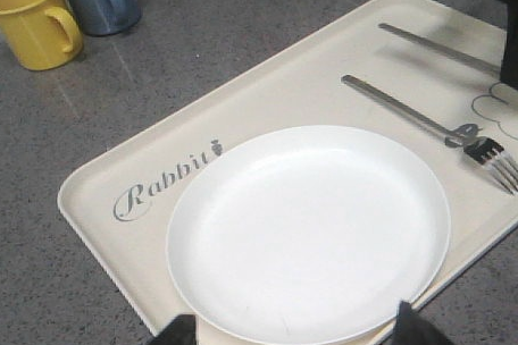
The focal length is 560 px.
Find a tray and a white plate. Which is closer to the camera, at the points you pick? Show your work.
Tray: at (117, 200), depth ≈ 42.4 cm
White plate: at (315, 226), depth ≈ 37.8 cm
Compare the depths: 37.8 < 42.4
Closer to the camera: white plate
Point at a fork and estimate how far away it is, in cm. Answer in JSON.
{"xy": [484, 150], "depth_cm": 38.4}
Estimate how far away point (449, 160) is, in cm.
40.4
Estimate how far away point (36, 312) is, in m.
0.368
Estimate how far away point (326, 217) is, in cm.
38.1
